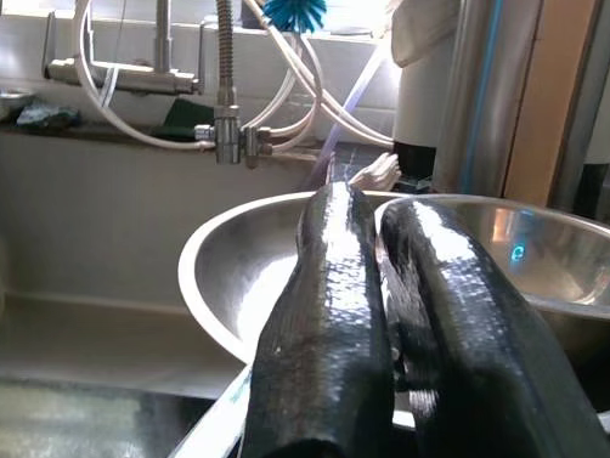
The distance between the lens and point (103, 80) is 55 centimetres.
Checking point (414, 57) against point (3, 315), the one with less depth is point (414, 57).
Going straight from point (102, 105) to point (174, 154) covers 9 centimetres.
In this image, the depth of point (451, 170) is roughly 37 centimetres.
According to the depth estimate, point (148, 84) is 55 centimetres from the camera.
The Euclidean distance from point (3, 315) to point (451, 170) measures 55 centimetres.
